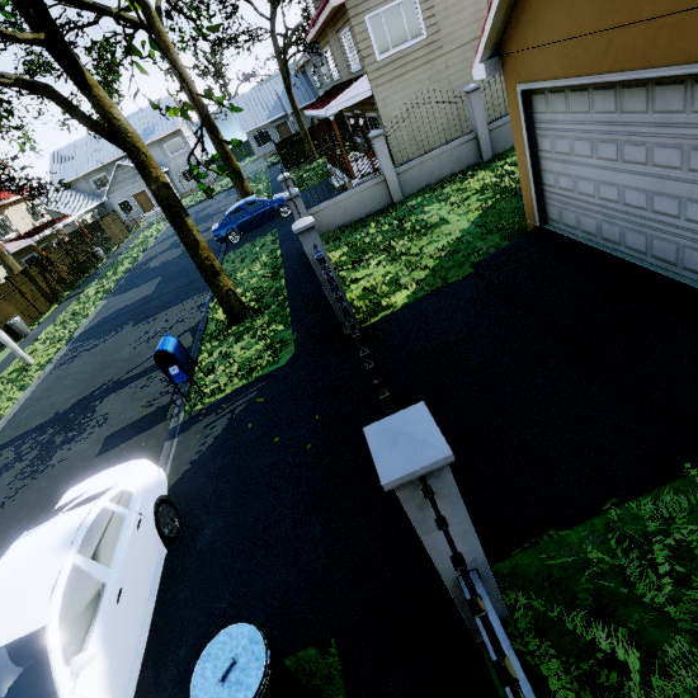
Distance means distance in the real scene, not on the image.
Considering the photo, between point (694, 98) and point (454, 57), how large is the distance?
1400cm

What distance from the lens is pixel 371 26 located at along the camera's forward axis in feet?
47.3

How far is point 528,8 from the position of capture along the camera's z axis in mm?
5728

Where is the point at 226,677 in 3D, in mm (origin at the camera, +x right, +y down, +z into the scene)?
(-961, 2570, 3226)

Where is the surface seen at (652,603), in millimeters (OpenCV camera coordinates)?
(2370, 1982, 3181)

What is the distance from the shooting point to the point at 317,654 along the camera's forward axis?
4.05 metres

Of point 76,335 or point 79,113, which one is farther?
point 76,335

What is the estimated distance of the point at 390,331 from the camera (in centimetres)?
799

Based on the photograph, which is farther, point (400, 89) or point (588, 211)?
point (400, 89)

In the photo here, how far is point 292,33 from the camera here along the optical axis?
27.3 metres

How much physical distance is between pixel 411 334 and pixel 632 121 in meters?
4.36

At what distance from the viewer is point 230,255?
17962mm

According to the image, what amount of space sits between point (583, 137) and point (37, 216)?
1600 inches

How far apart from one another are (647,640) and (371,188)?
1334 centimetres

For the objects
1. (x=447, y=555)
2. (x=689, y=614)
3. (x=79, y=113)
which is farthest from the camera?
(x=79, y=113)

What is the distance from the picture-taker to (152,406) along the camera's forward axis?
383 inches

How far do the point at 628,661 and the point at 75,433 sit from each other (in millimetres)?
11409

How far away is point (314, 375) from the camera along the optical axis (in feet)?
25.9

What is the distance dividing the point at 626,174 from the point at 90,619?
28.9 ft

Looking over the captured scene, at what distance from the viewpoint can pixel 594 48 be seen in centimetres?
499

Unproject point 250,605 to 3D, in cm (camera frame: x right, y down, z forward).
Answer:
(-114, 296, 473)

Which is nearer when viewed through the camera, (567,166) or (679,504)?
(679,504)

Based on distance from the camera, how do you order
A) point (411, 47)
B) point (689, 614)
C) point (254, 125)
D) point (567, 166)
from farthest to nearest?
point (254, 125), point (411, 47), point (567, 166), point (689, 614)
